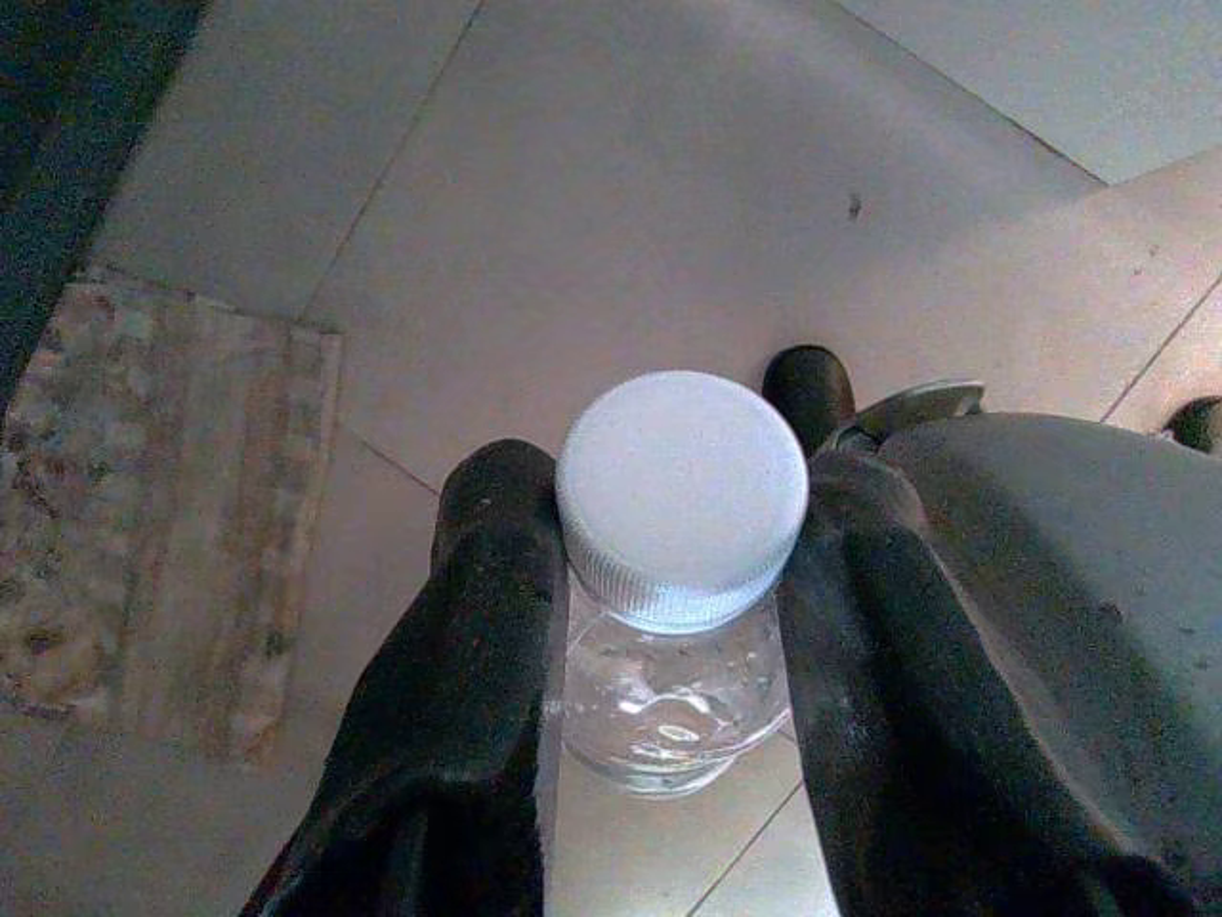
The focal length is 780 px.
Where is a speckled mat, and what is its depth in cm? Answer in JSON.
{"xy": [151, 518], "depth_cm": 72.2}
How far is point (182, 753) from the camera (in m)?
0.759
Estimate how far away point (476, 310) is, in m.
0.663
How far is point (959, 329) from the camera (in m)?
0.613
